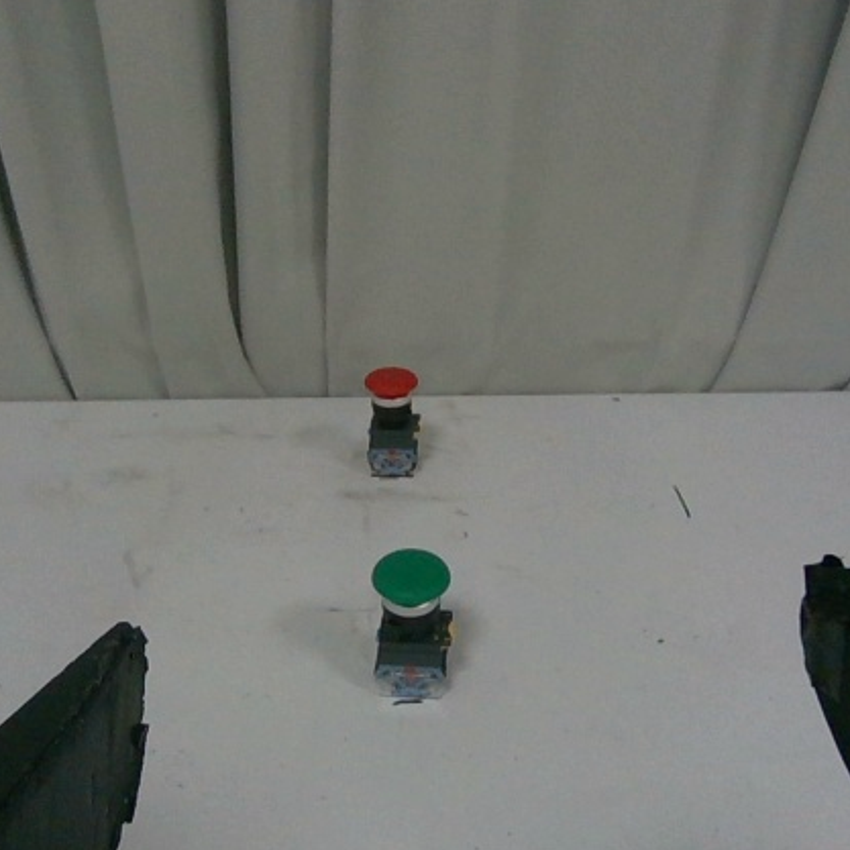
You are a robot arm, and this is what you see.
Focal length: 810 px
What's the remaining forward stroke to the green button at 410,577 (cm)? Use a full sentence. The along-axis distance from the fingertips to the green button at 410,577 works out to 23.4 centimeters.
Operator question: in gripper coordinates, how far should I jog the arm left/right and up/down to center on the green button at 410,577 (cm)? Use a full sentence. The alignment correction needed for the green button at 410,577 in gripper coordinates is 0.7 centimeters to the right and 18.5 centimeters down.
